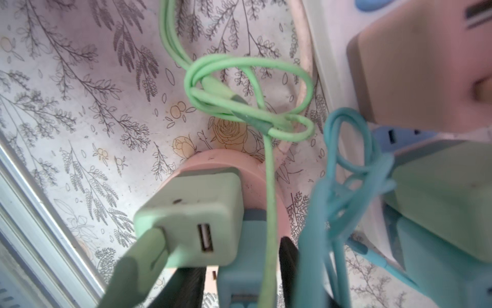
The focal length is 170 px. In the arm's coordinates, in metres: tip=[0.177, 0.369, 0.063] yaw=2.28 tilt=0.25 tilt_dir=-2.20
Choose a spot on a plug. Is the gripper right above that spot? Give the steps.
Plug: at (195, 208)
Spot straight below the gripper: (241, 248)
Error right in the picture ≈ -0.016 m
Error up in the picture ≈ 0.035 m
Picture right, in the arm's axes = (cos(yaw), sin(yaw)) = (cos(2.28), sin(2.28)) = (-0.651, 0.759)
Picture up, in the arm's axes = (-sin(yaw), cos(yaw)) = (-0.759, -0.651)
Move = error right × picture right + error up × picture up = -0.016 × (-0.651, 0.759) + 0.035 × (-0.759, -0.651) = (-0.016, -0.035) m
Goal = tip + move = (0.177, 0.369) + (-0.016, -0.035) = (0.161, 0.334) m
Distance to move = √((-0.016)² + (-0.035)²) = 0.038 m
Lined up (within 0.02 m)? 0.038 ≥ 0.02, so no
